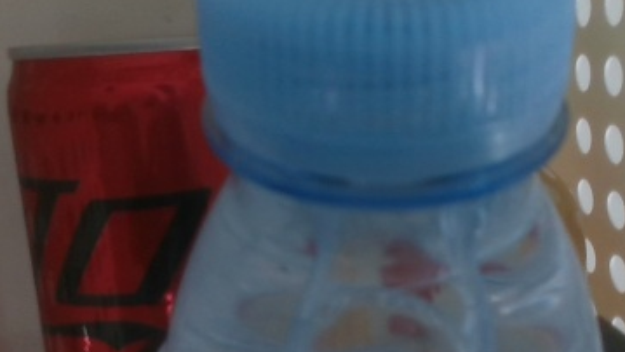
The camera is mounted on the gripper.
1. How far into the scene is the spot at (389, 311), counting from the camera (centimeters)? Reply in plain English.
The spot at (389, 311) sits 25.8 cm from the camera.
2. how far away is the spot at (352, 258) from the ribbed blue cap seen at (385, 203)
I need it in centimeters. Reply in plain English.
In the real scene, the ribbed blue cap seen at (385, 203) and the spot at (352, 258) are separated by 5.6 cm, point to point.
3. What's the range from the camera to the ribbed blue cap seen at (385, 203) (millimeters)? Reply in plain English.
Relative to the camera, the ribbed blue cap seen at (385, 203) sits at a depth of 347 mm.
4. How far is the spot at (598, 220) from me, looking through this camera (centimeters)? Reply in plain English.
The depth of the spot at (598, 220) is 22.5 cm.
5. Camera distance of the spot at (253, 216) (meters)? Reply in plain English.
The distance between the lens and the spot at (253, 216) is 0.308 m.
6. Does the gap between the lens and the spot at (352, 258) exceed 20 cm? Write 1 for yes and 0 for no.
1
